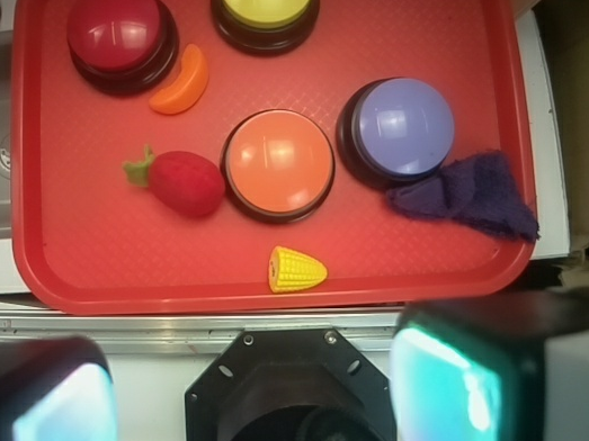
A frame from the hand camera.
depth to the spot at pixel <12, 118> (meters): 0.257
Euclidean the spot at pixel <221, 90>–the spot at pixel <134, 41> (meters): 0.071
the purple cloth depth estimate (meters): 0.280
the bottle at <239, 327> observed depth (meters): bottle not visible
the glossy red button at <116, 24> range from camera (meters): 0.247
